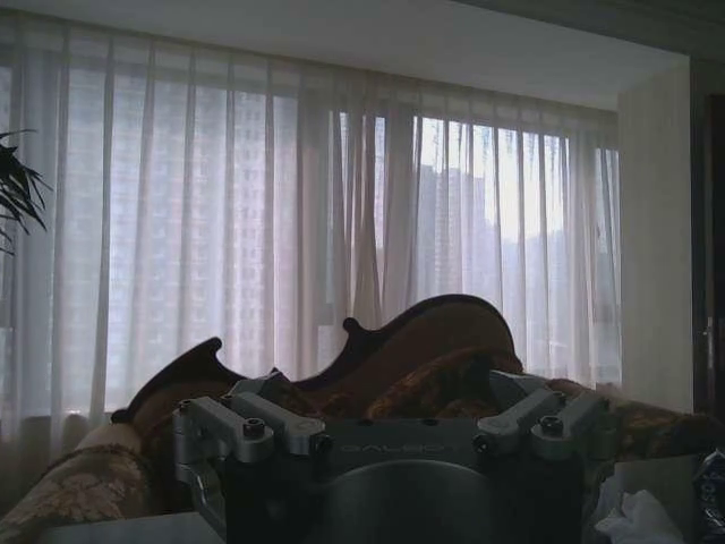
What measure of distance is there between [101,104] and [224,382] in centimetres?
150.0

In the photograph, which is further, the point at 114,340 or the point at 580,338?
the point at 580,338

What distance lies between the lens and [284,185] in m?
2.373

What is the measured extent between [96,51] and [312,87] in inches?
41.42

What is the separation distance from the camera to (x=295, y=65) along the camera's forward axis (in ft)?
7.901

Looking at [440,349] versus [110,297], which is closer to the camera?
[440,349]

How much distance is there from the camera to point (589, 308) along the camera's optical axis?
9.651 feet

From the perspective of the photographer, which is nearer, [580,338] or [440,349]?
[440,349]

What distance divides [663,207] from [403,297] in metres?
1.388

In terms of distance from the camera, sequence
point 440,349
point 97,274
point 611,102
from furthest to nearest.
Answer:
point 611,102, point 97,274, point 440,349

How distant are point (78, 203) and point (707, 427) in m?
2.603

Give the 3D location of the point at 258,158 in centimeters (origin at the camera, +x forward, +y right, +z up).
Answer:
(233.7, -55.2, 62.2)

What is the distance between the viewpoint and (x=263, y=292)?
2320mm

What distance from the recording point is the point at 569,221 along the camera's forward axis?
9.580ft

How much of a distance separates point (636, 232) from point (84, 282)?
9.107 feet

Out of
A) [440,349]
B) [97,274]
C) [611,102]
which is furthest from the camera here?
[611,102]

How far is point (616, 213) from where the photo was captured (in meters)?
3.048

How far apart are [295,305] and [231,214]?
1.879 ft

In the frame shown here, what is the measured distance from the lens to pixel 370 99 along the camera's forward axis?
2.554 metres

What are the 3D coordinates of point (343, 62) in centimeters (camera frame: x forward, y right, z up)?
(229.8, -10.3, 110.7)

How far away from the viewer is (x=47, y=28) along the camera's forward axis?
2.063m

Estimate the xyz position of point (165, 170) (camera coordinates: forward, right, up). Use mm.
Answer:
(2196, -982, 524)

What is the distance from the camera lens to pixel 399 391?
1666 millimetres
